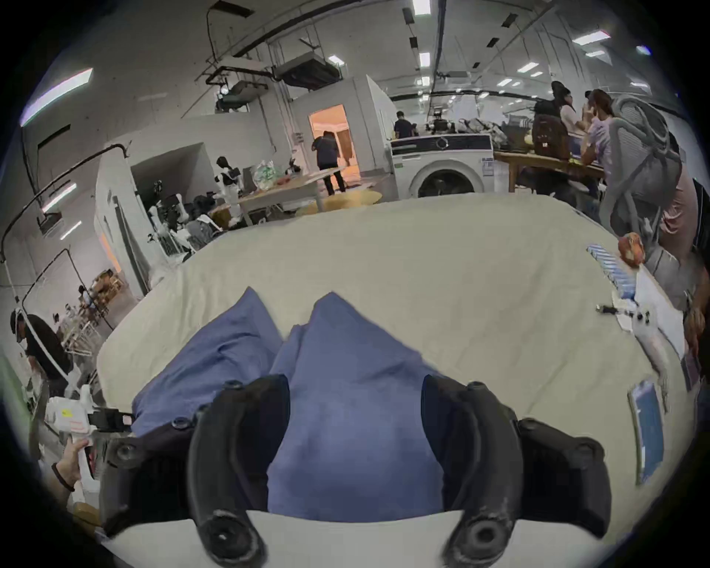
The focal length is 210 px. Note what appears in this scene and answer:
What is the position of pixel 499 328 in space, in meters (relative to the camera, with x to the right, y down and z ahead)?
(0.202, 0.061, 0.244)

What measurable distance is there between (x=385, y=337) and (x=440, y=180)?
3.640 feet

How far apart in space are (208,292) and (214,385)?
15.35 inches

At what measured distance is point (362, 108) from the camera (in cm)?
428.2

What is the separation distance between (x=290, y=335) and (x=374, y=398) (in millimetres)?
169

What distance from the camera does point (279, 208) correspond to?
3.975 m

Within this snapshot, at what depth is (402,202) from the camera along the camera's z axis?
2.816 feet

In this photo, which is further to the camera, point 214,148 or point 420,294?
point 214,148

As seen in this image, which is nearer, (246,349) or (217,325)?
(246,349)

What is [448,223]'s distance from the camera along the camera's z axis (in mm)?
565

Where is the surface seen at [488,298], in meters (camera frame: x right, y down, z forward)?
(0.215, 0.022, 0.295)

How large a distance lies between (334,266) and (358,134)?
5.868m

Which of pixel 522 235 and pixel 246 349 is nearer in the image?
pixel 246 349

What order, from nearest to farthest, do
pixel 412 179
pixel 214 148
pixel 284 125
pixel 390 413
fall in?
pixel 390 413, pixel 412 179, pixel 214 148, pixel 284 125

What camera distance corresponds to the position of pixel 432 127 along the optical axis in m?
1.705

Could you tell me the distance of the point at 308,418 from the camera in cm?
20.7

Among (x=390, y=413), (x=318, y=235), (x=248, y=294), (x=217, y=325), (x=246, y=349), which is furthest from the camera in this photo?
(x=318, y=235)

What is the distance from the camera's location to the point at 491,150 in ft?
2.672

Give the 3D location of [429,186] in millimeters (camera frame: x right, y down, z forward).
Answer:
(429, -565, 1087)

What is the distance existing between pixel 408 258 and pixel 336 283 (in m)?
0.166

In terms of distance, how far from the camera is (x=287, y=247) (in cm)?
68.0

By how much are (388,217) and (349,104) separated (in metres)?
5.789

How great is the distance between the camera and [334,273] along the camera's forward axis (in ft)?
1.517
